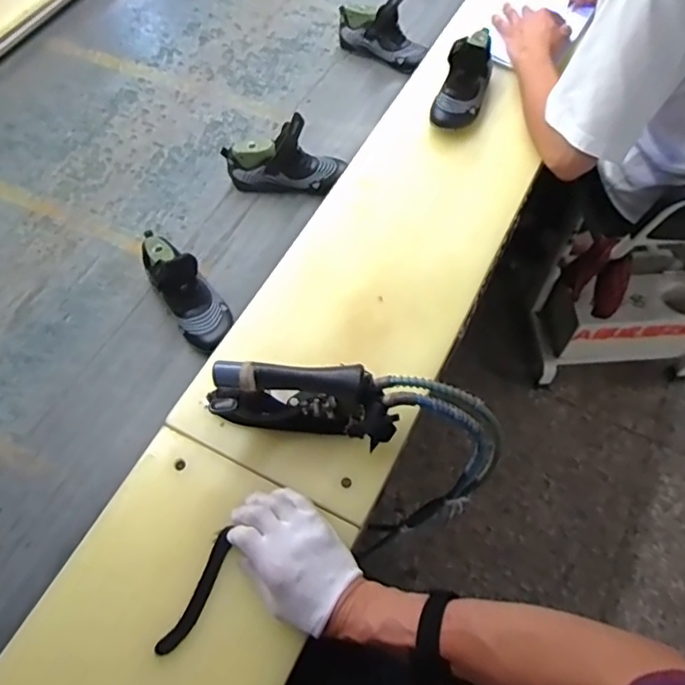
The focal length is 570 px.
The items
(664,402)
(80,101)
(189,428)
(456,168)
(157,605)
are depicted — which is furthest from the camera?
(664,402)

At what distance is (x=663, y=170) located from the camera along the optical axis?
883 millimetres

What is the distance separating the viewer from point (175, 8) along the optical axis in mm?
1187

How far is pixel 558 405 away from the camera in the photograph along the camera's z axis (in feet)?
4.89

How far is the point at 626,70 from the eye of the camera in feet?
2.40

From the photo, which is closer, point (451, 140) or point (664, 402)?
point (451, 140)

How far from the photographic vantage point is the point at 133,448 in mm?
730

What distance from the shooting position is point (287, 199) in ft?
3.06

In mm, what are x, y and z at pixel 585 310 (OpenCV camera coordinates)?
(556, -73, 1308)

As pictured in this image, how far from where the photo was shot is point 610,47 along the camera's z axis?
726mm

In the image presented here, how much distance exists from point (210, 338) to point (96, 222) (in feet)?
1.00

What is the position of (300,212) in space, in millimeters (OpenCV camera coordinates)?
(-67, -209, 916)

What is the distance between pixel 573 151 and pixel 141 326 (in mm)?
664

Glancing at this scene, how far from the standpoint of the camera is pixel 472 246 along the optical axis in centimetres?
80.6

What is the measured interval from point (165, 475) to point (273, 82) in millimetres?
763

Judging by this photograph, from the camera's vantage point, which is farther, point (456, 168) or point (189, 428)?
point (456, 168)

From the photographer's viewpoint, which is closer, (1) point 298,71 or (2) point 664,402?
(1) point 298,71

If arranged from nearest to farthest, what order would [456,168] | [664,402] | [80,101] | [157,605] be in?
1. [157,605]
2. [456,168]
3. [80,101]
4. [664,402]

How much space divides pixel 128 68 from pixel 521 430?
47.38 inches

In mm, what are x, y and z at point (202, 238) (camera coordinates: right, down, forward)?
(-220, -163, 894)

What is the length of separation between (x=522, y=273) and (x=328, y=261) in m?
0.96

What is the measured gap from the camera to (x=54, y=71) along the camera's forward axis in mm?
1082

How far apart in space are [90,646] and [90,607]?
36 millimetres
